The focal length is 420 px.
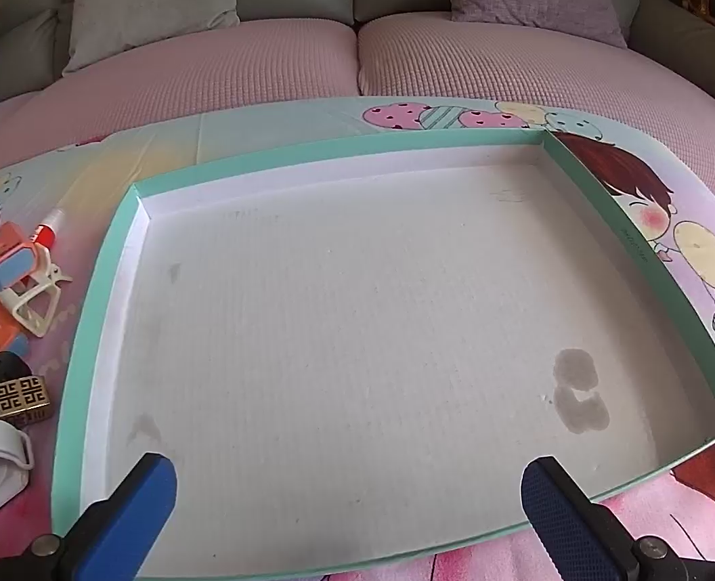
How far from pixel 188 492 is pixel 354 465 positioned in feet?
0.225

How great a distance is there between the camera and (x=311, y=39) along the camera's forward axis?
59.4 centimetres

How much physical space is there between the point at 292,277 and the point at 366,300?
0.138 feet

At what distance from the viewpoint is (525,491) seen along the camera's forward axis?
0.099m

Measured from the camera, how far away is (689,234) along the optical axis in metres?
0.229

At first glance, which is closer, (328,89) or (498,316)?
(498,316)

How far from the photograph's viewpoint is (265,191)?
26.4 cm

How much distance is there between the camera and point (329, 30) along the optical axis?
688 mm

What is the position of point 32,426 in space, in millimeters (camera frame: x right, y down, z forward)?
(-172, 67, 162)

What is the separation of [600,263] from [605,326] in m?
0.049

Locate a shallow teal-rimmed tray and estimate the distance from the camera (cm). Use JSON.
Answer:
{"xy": [93, 317], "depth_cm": 17.6}

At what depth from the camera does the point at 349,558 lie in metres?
0.126

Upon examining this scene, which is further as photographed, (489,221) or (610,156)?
(610,156)

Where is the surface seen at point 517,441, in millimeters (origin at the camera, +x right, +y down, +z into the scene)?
(66, 60, 153)

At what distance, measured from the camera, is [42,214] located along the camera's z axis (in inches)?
11.17

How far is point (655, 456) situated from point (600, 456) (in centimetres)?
3.1

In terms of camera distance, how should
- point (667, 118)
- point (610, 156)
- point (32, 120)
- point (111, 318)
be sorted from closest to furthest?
point (111, 318) < point (610, 156) < point (667, 118) < point (32, 120)

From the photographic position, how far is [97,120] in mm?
433
